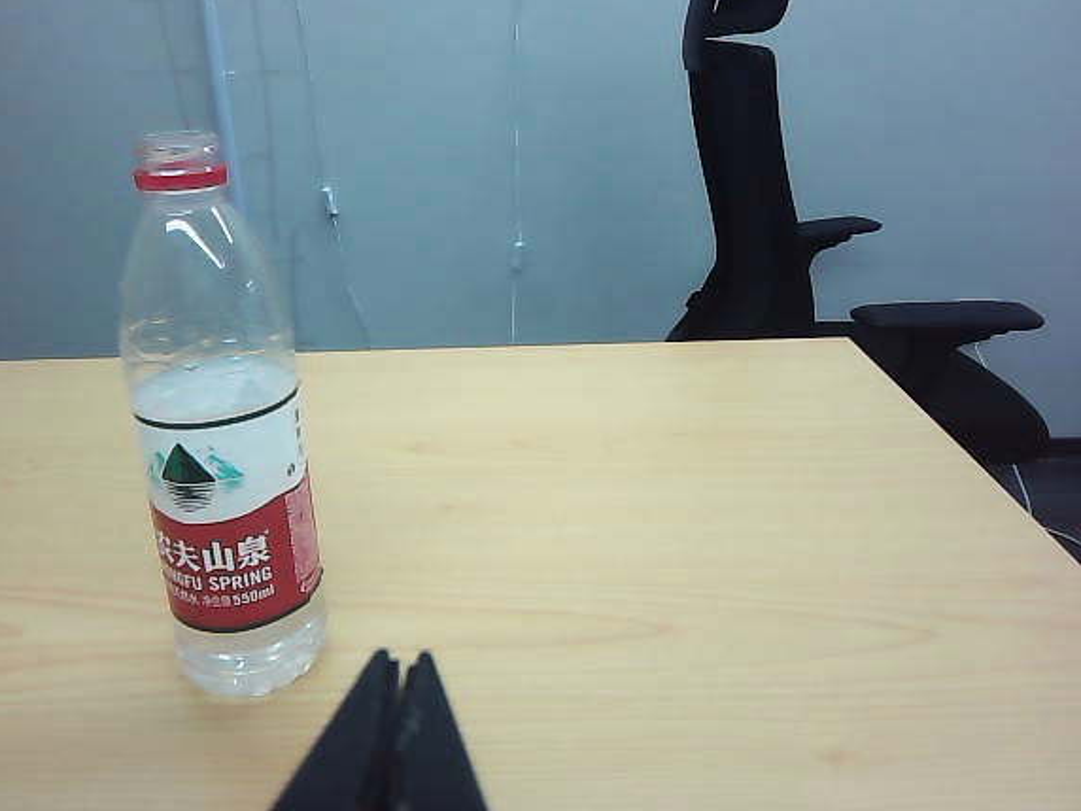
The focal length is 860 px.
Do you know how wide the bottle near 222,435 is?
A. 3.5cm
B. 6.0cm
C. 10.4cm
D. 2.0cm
B.
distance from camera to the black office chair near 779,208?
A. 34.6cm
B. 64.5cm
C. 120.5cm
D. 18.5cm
C.
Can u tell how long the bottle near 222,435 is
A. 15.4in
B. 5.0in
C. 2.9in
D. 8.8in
D.
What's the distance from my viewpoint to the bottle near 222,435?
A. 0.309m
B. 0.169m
A.
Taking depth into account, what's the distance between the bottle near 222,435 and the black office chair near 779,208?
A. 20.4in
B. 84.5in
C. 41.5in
C.
